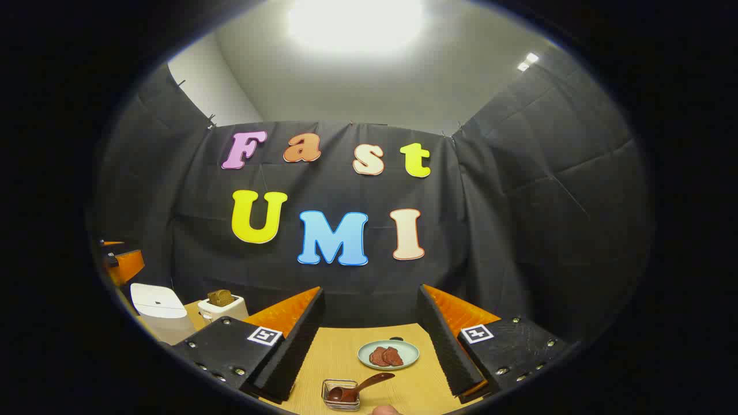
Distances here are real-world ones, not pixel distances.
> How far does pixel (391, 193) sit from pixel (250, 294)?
40 inches
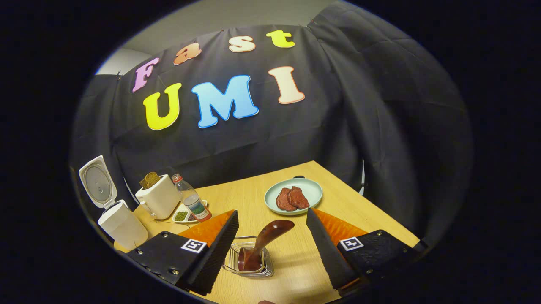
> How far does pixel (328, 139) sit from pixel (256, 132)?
17 inches
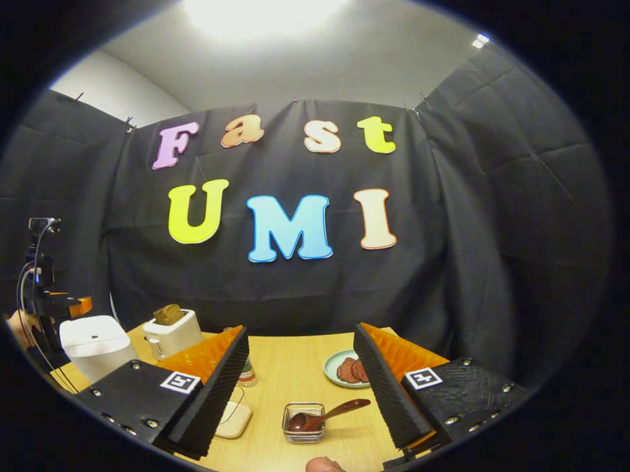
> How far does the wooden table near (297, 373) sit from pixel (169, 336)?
16 inches
